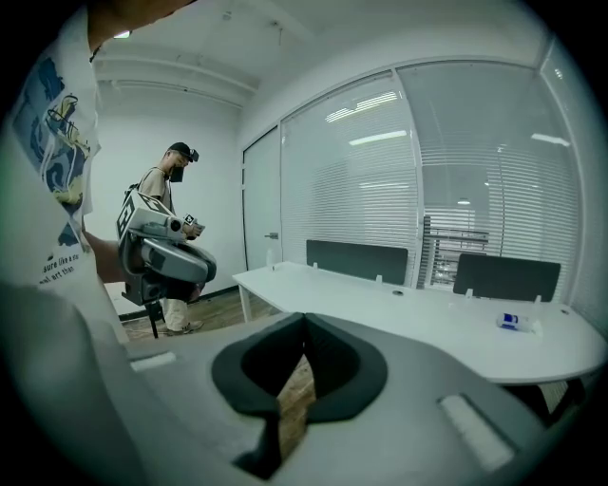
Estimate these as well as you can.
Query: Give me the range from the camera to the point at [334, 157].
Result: It's roughly 100.3 cm from the lens.
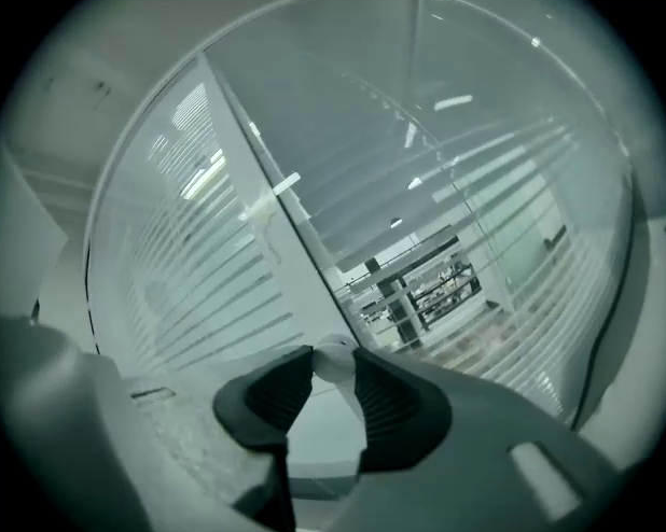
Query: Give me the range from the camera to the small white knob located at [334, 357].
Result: It's roughly 10.0 cm from the lens.
